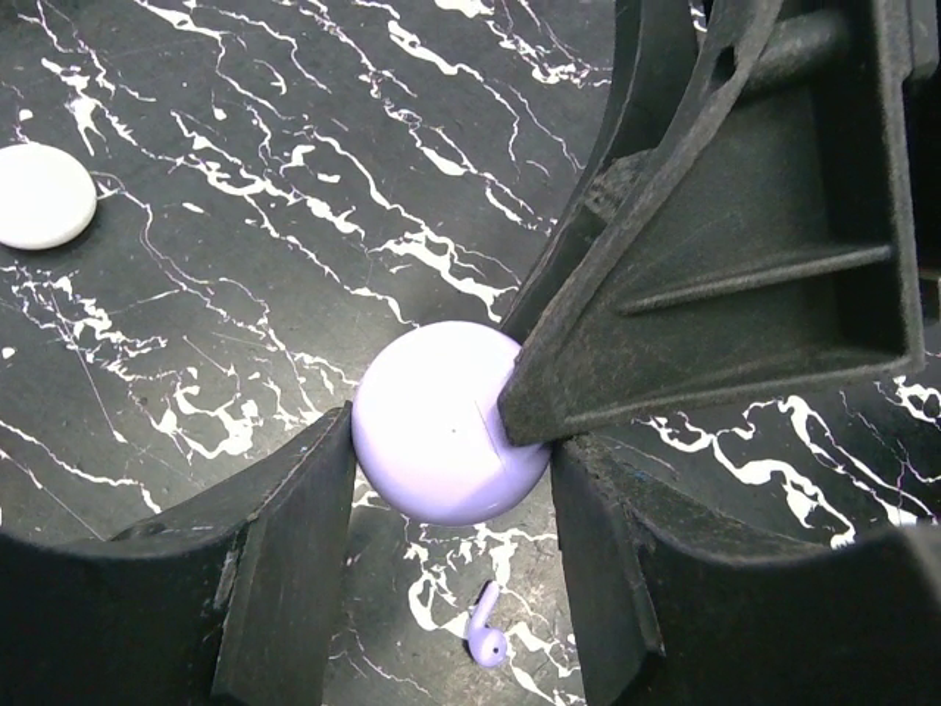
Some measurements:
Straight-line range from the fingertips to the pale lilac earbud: 13.2 cm.
